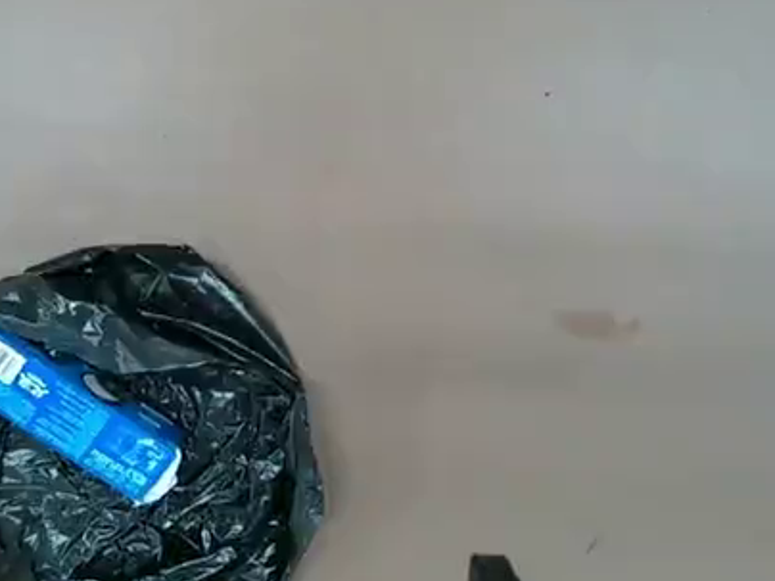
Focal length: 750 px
Given the gripper's current pointing direction, how far ahead of the fingertips is the blue packet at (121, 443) (cm)? Digits only.
40.8
The blue packet sideways from the fingers: how far (cm)?
13.1 to the left
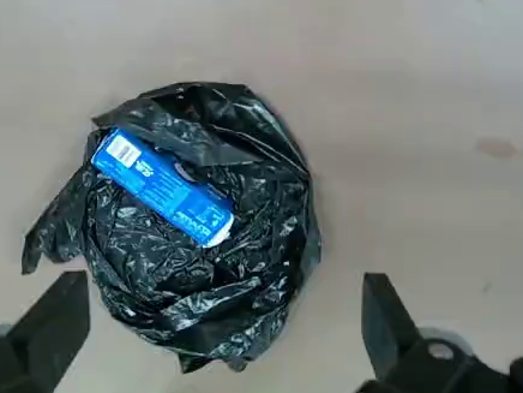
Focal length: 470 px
Given the gripper's current pointing direction, how far ahead of the fingertips is the blue packet (cm)? Digits only.
40.0
The blue packet sideways from the fingers: how far (cm)?
7.0 to the left
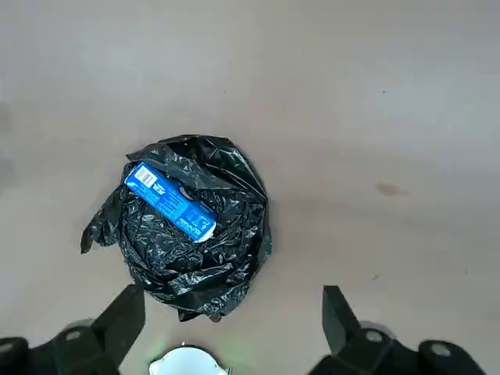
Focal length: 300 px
Given the gripper's current pointing direction, how far ahead of the fingertips is the blue packet (cm)? Digits only.
39.9
The blue packet sideways from the fingers: how far (cm)?
15.5 to the left
